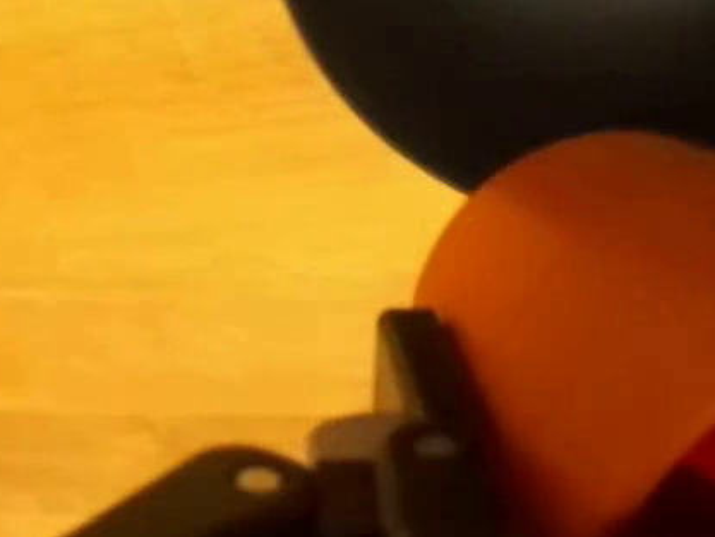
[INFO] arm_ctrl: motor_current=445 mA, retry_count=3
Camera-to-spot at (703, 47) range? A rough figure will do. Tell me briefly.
About 34 cm from the camera.

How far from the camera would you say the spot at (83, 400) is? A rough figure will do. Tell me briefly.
About 56 cm from the camera.

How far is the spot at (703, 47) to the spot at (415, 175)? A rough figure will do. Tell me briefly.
Somewhere around 11 cm.

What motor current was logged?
The logged motor current was 445 mA.

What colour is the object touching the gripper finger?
It is orange.

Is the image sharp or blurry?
The image is rather blurry.

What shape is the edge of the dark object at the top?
Its edge is curved, like part of a circle.

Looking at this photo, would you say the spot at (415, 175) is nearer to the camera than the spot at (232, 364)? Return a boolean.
true

